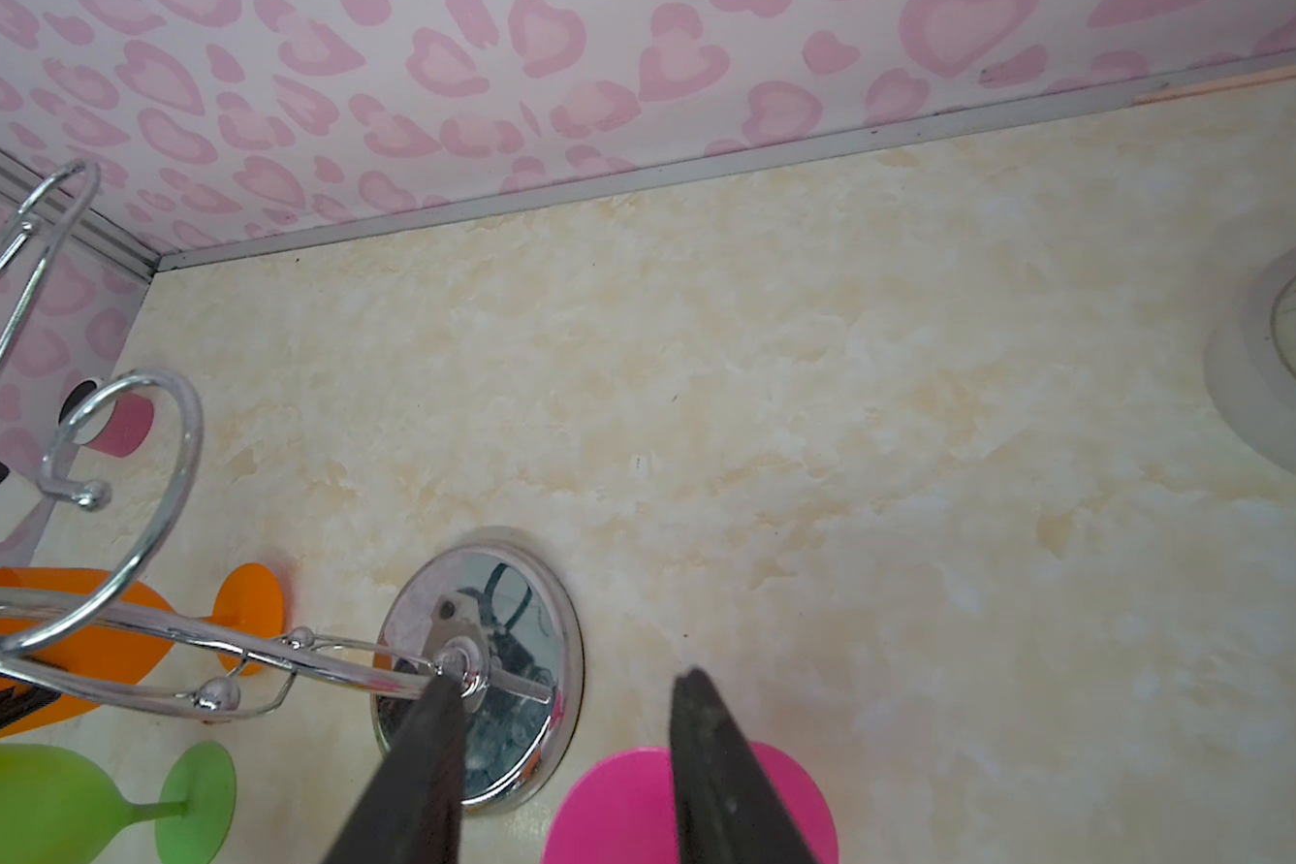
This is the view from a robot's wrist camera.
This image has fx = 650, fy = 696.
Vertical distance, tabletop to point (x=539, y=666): 19 mm
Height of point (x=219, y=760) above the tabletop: 0 mm
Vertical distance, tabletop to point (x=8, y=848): 143 mm
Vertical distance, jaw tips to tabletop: 304 mm
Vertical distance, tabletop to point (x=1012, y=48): 27 mm
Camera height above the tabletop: 401 mm
